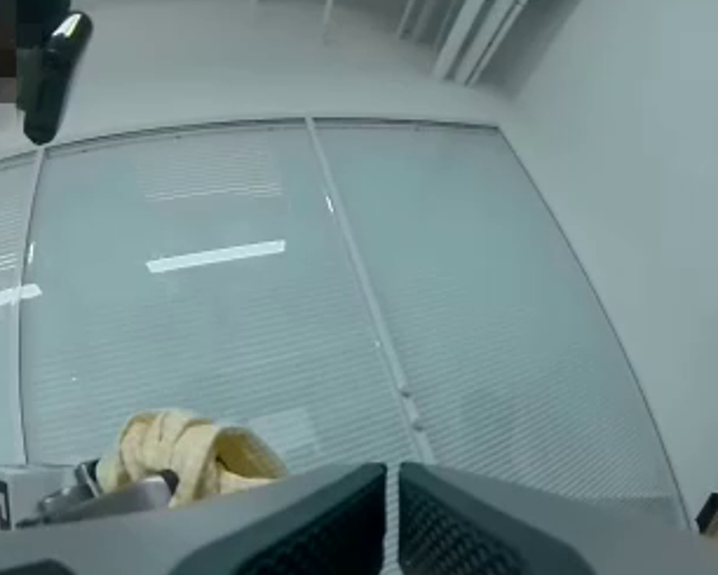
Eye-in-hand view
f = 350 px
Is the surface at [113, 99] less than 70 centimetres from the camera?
No.
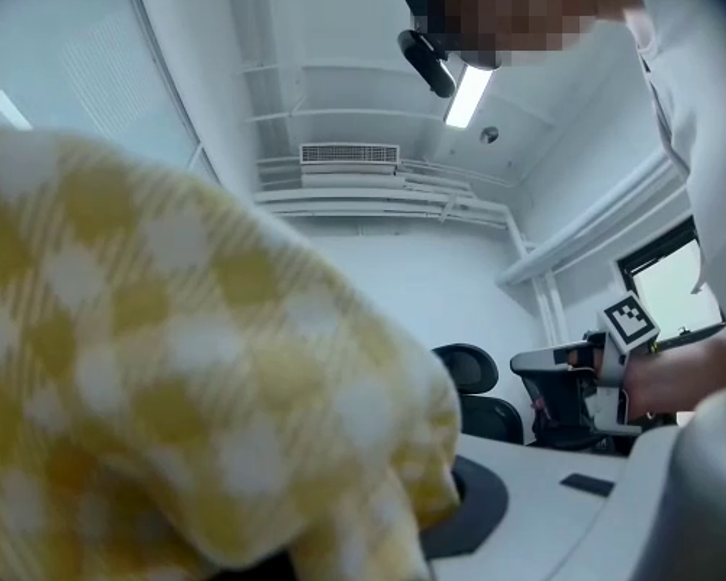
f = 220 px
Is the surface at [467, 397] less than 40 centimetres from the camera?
No.
